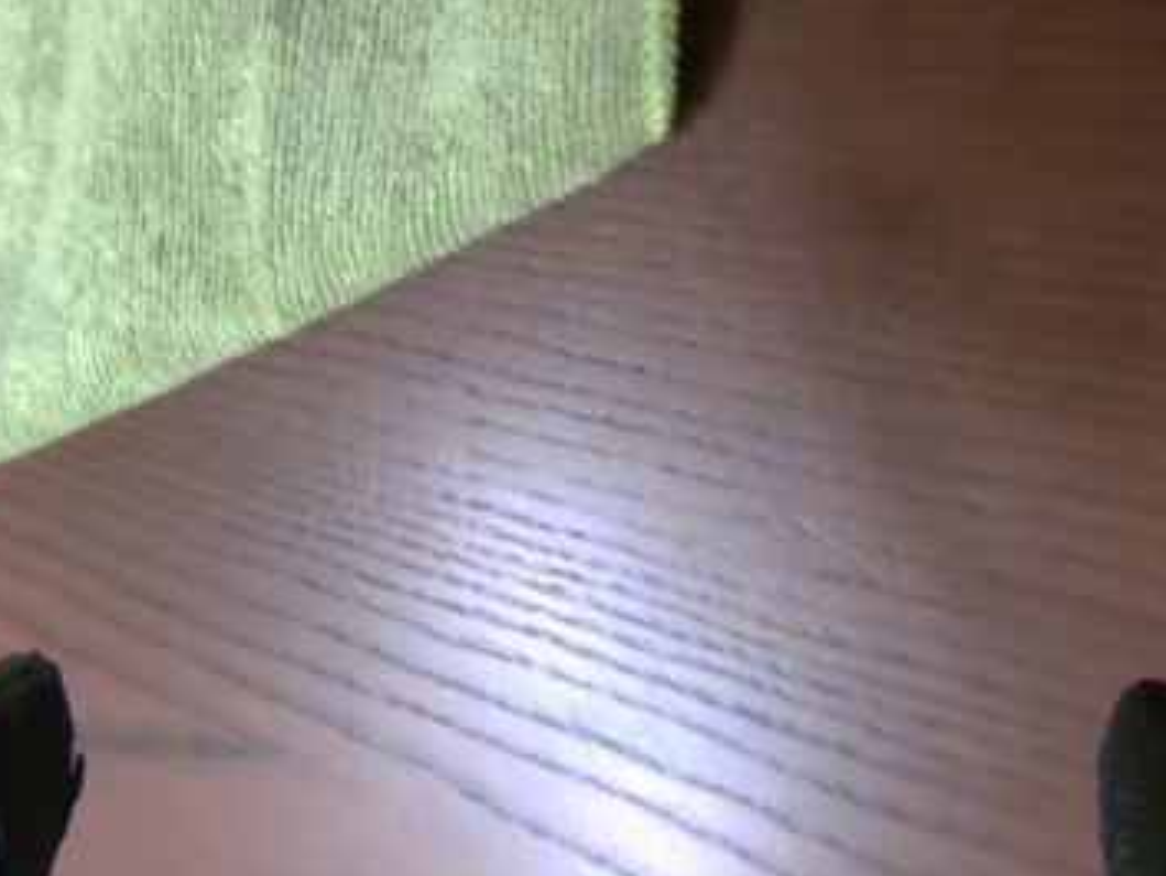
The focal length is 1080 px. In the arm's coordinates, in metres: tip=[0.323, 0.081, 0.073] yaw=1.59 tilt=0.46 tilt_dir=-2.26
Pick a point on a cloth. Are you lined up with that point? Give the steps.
Cloth: at (51, 67)
Going straight down, the gripper lands at: (770, 515)
Gap right in the picture ≈ -0.146 m
Gap up in the picture ≈ 0.078 m
Picture right, in the arm's axes = (cos(yaw), sin(yaw)) = (cos(1.59), sin(1.59)) = (-0.019, 1.000)
Picture up, in the arm's axes = (-sin(yaw), cos(yaw)) = (-1.000, -0.019)
Move = gap right × picture right + gap up × picture up = -0.146 × (-0.019, 1.000) + 0.078 × (-1.000, -0.019) = (-0.075, -0.147) m
Target = tip + move = (0.323, 0.081) + (-0.075, -0.147) = (0.248, -0.066) m
Distance to move = √((-0.075)² + (-0.147)²) = 0.165 m
Lined up (within 0.02 m)? 0.165 ≥ 0.02, so no
